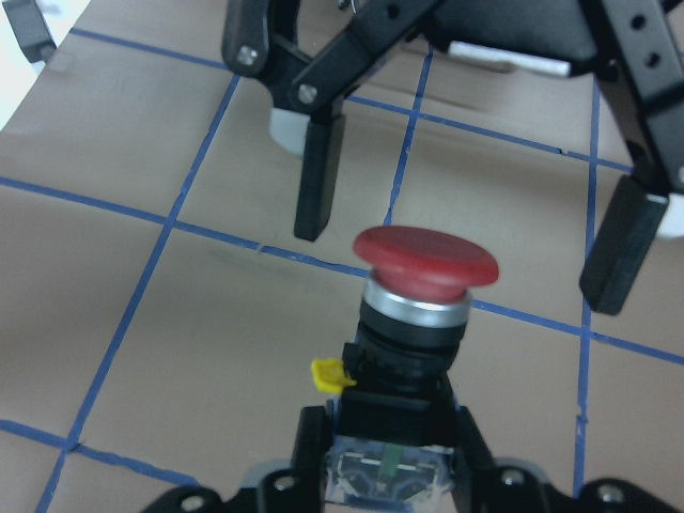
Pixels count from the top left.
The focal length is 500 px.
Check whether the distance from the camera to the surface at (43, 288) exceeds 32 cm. Yes.
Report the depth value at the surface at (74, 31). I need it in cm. Approx. 66.3 cm.
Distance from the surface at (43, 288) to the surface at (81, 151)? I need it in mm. Approx. 174 mm.
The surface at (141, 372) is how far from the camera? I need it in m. Approx. 0.491 m.
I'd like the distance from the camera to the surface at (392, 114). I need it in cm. Approx. 64.7 cm.
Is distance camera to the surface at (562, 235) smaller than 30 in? Yes.
